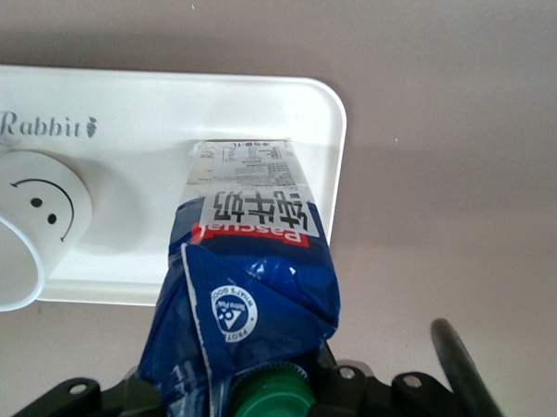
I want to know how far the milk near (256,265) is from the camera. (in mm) About 119 mm from the camera.
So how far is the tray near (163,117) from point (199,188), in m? 0.116 m or so.
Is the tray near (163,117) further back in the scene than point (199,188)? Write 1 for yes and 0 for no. 1
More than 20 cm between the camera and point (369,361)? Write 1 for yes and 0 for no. 1
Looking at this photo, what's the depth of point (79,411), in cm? Approximately 9.9 cm.
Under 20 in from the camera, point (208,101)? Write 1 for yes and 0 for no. 1
